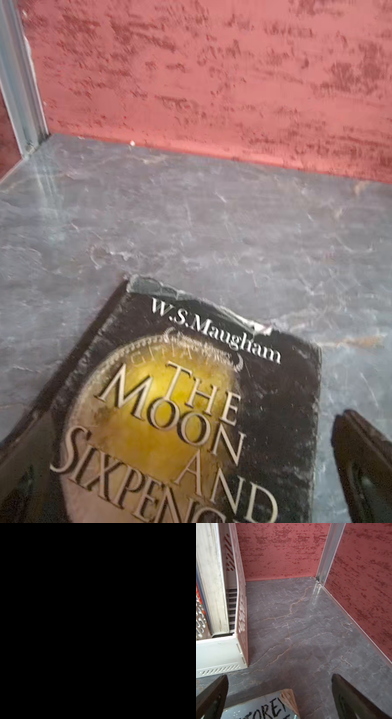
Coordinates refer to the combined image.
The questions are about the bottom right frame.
- Along the gripper's forward direction, how far do the fingertips have left to the blue book at [264, 707]?
- ~0.012 m
- In the wrist cam, what up/down offset separates the end effector's pointing axis from the blue book at [264, 707]?
- Down 0.064 m
- sideways move needed to align with the blue book at [264, 707]?
- Left 0.017 m
